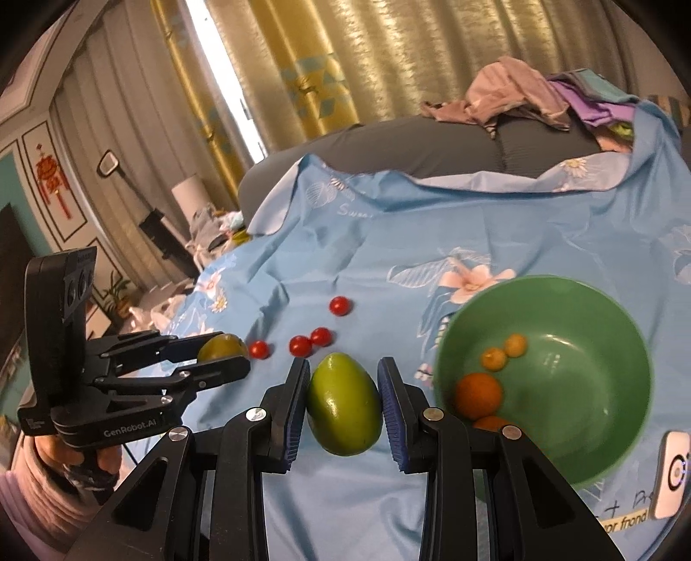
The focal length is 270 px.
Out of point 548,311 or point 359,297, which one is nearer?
point 548,311

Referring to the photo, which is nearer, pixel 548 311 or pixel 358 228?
pixel 548 311

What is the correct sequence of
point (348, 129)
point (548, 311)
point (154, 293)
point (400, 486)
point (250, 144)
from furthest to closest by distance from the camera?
point (154, 293)
point (250, 144)
point (348, 129)
point (548, 311)
point (400, 486)

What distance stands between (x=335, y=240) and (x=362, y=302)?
0.555 ft

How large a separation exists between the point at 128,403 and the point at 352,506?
0.634 ft

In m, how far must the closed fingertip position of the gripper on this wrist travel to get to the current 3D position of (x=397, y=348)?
0.198

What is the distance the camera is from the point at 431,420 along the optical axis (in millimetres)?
74

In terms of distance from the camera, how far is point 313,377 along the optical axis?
11.0 centimetres

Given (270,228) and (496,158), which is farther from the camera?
(270,228)

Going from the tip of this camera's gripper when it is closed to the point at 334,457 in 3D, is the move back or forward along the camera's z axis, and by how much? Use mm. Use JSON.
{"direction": "forward", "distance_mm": 77}

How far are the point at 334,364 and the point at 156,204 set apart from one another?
1.828 metres

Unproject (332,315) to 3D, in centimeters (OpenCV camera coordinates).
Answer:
(-1.7, 2.9, 40.1)

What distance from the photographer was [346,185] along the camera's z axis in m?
0.609

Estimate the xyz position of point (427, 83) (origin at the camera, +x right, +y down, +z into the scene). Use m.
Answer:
(0.308, -0.791, 0.717)

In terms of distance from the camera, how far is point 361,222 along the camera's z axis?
23.36 inches

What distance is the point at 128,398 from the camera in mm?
98

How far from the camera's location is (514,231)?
0.392 meters

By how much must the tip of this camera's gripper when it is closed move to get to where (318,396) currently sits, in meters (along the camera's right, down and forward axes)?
(-0.012, 0.004, -0.028)

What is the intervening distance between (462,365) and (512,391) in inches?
2.41

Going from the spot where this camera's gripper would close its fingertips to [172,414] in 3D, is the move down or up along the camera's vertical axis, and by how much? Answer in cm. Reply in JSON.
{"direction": "down", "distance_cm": 2.3}

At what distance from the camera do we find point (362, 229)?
1.853ft

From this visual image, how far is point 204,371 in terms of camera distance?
146 mm

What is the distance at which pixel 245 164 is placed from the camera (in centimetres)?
102.9

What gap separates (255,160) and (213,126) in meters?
0.295

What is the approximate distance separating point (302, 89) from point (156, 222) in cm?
100.9

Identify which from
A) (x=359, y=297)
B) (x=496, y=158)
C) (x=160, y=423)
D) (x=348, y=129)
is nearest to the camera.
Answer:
(x=160, y=423)

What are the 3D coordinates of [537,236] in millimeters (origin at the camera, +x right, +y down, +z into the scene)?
(309, -95, 337)
